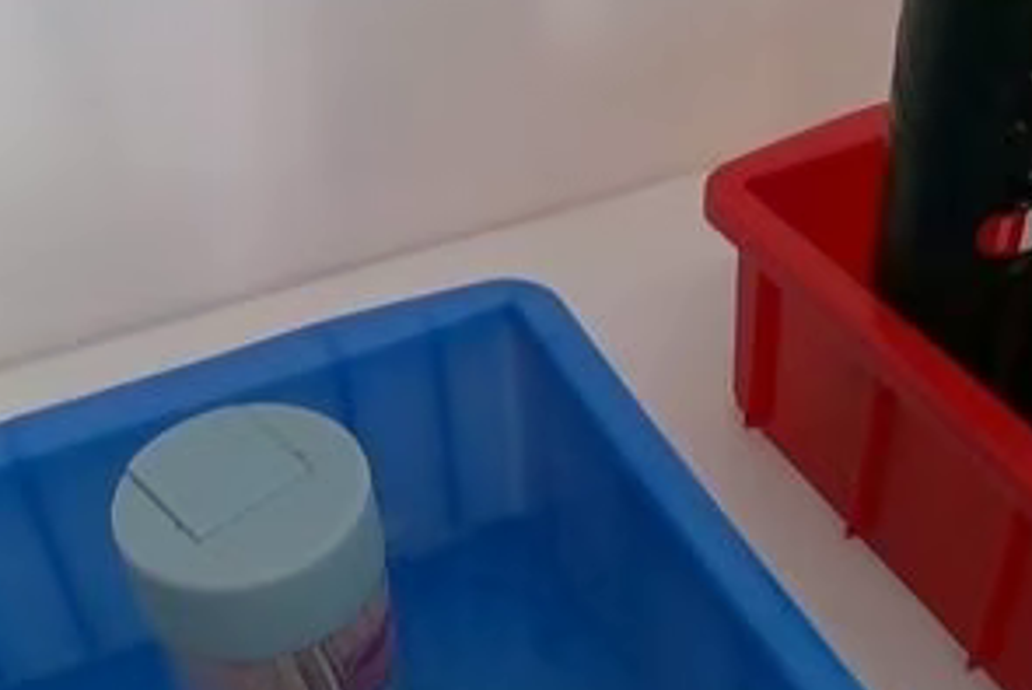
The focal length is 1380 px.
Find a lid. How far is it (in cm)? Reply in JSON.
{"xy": [246, 523], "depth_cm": 24.7}
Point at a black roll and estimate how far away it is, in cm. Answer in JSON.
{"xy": [1030, 33], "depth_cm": 25.3}
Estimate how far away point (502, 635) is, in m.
0.327
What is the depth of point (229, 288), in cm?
43.3
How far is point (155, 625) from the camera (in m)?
0.252
